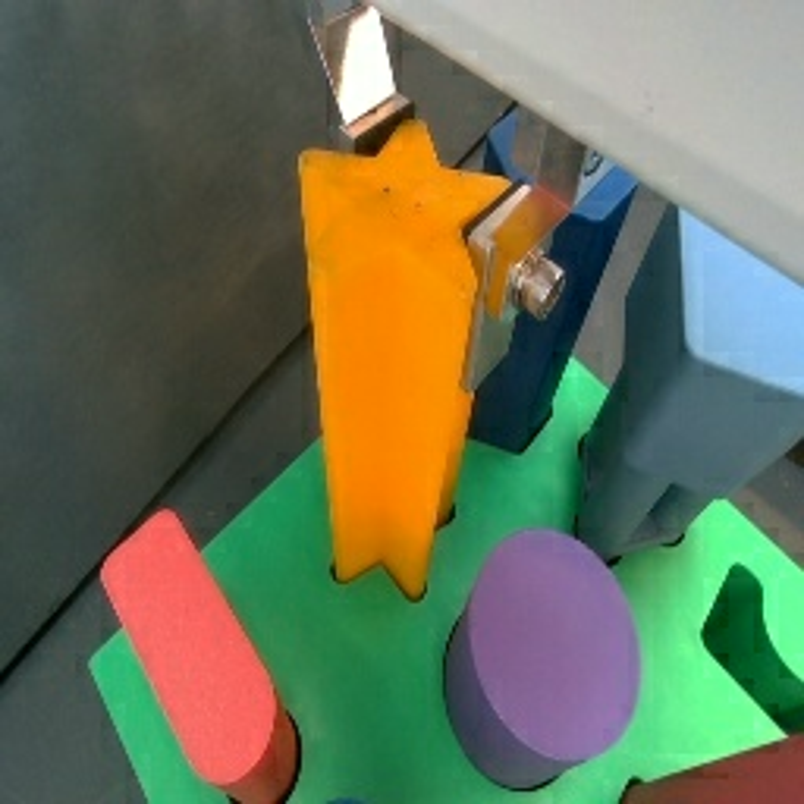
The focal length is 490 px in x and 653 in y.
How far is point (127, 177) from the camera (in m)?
0.244
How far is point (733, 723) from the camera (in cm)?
17.1
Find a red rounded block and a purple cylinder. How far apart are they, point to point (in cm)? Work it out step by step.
Red rounded block: at (190, 645), depth: about 13.2 cm
Purple cylinder: at (541, 645), depth: about 13.0 cm
Difference in the image plane: about 9.4 cm
Depth difference = 13.2 - 13.0 = 0.2 cm
Distance = sqrt(difference in the image plane^2 + depth difference^2) = sqrt(9.4^2 + 0.2^2) = 9.4 cm
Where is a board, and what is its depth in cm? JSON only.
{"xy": [645, 758], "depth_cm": 16.6}
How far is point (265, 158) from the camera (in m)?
0.292
